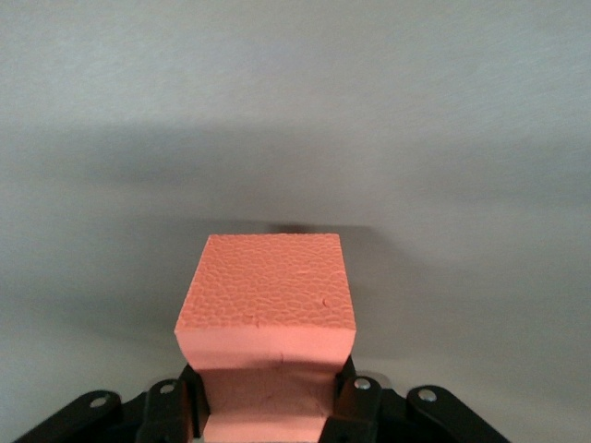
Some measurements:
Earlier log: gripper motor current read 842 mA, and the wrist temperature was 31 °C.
Q1. How far from the camera would you say point (185, 69) is in meters?
A1. 0.199 metres

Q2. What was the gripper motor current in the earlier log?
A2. 842 mA

Q3. Compute the depth of point (542, 300) in camera coordinates. Measure in meters.
A3. 0.198 metres

Q4. quick q: the foam block at (266, 318) under 0.062 metres from the cam?
A4. no

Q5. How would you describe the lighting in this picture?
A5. Dim and soft, with blurry shadows

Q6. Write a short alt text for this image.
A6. A robot gripper's black fingers hold an orange block with a textured top in front of a plain grey surface.

Q7. Point (396, 398) and point (343, 165): which of them is farther from the lens?
A7. point (343, 165)

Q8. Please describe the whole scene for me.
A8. A salmon-orange block with a wrinkled, leathery-looking top sits between two black gripper fingers at the bottom of the view. Behind it is a plain grey surface with soft shadows across it, and nothing else stands out.

